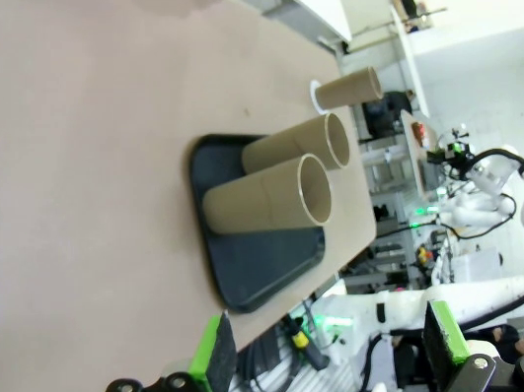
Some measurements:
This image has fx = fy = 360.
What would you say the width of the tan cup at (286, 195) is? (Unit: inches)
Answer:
About 2.8 in
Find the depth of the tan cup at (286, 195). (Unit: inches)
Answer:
About 15.4 in
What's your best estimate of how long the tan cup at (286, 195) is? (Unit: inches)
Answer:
About 6.7 in
